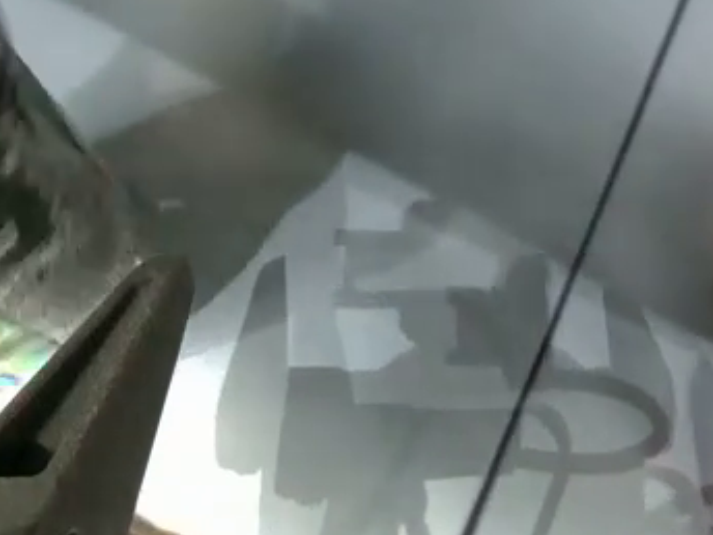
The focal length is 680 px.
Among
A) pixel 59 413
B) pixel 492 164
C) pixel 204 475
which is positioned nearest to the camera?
pixel 59 413

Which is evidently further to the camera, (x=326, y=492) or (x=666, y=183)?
(x=666, y=183)

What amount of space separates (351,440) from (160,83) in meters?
0.136

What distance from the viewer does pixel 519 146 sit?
252 mm

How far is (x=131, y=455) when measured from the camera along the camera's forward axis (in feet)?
0.314

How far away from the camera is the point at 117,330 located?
10.0 centimetres

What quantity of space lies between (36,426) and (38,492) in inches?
0.51

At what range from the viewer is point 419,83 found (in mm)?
254

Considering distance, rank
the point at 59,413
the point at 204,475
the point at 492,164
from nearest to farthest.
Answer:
the point at 59,413 → the point at 204,475 → the point at 492,164

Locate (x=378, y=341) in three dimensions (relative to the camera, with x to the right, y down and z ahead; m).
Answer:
(0.007, 0.024, 0.220)

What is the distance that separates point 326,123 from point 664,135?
0.434 feet

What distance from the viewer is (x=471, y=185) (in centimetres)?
24.4

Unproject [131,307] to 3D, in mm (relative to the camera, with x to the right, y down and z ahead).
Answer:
(-34, 6, 105)

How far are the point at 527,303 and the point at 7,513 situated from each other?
0.616ft

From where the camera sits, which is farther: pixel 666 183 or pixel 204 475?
pixel 666 183

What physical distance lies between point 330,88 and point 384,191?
44 millimetres

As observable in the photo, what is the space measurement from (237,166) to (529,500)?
0.146 m

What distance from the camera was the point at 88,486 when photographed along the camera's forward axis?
0.267 feet

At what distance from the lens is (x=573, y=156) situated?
9.98 inches

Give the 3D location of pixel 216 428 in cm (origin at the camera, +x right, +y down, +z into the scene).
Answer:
(-4.1, 4.8, 20.4)

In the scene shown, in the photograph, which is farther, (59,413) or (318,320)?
(318,320)

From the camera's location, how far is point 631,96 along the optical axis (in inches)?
10.38

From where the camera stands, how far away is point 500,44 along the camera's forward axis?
0.265 m
